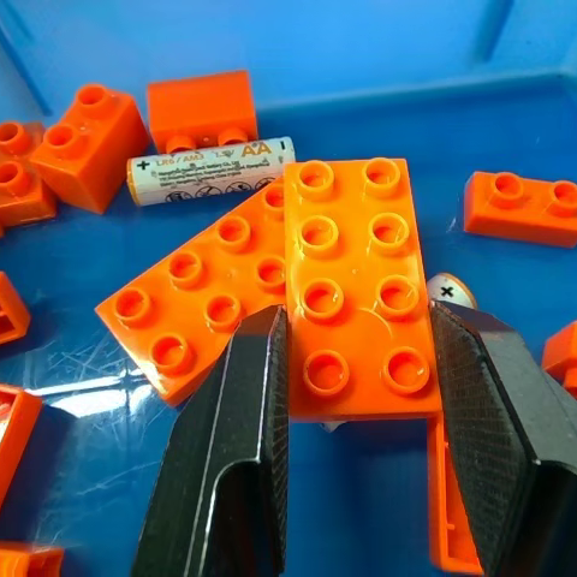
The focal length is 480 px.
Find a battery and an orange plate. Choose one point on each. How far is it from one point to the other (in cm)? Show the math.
Battery: pixel (245, 167), depth ≈ 14.0 cm
Orange plate: pixel (362, 363), depth ≈ 9.3 cm
Difference across the image ≈ 5.7 cm
Depth difference = 14.0 - 9.3 = 4.7 cm
Distance = sqrt(difference across the image^2 + depth difference^2) = sqrt(5.7^2 + 4.7^2) = 7.4 cm
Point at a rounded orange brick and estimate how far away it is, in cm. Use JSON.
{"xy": [325, 367], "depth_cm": 9.3}
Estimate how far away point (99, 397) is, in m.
0.124
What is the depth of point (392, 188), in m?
0.109
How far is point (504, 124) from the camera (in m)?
0.165
